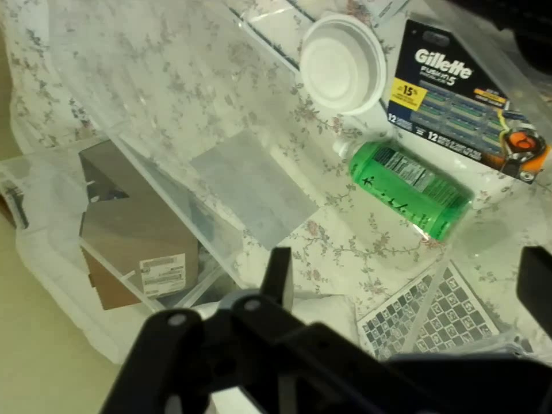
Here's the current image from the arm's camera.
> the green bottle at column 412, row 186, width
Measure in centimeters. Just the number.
7.0
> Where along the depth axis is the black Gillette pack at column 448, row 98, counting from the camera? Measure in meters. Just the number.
0.450
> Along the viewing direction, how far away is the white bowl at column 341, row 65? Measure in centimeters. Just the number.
49.9
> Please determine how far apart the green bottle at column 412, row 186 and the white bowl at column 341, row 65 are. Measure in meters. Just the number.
0.167
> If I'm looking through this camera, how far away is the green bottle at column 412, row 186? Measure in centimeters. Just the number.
50.8
